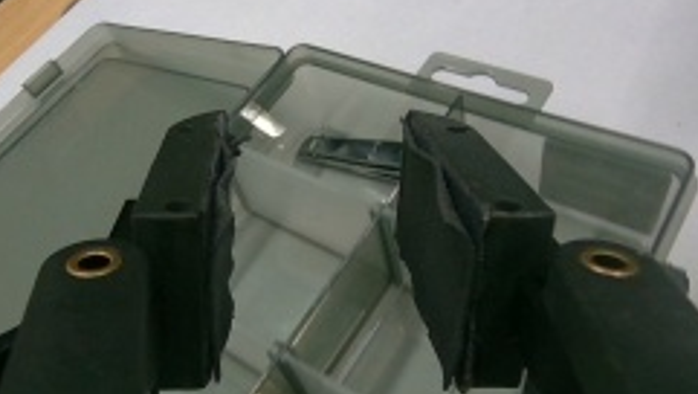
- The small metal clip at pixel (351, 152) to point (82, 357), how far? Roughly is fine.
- 183 mm.
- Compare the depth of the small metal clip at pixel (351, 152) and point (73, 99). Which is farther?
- Point (73, 99).
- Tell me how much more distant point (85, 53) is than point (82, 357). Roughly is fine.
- 247 mm.
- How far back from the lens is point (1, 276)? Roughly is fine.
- 234 mm.
